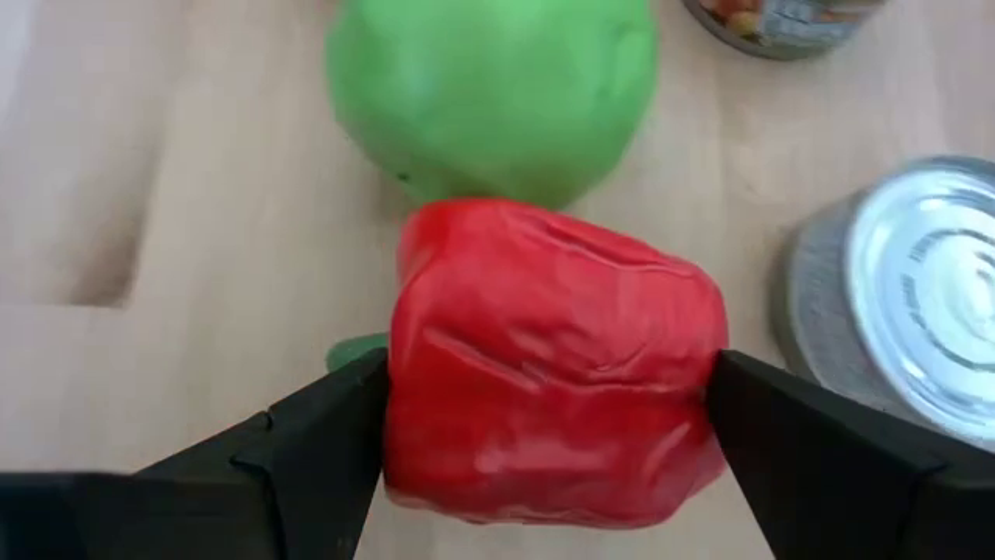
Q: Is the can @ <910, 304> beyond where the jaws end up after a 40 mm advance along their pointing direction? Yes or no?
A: no
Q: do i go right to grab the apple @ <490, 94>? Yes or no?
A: no
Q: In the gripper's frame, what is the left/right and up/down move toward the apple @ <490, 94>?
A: left by 13 mm, up by 56 mm
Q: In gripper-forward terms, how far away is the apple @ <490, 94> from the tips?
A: 20 mm
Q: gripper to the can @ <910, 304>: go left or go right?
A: right
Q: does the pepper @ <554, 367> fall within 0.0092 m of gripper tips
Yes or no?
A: no
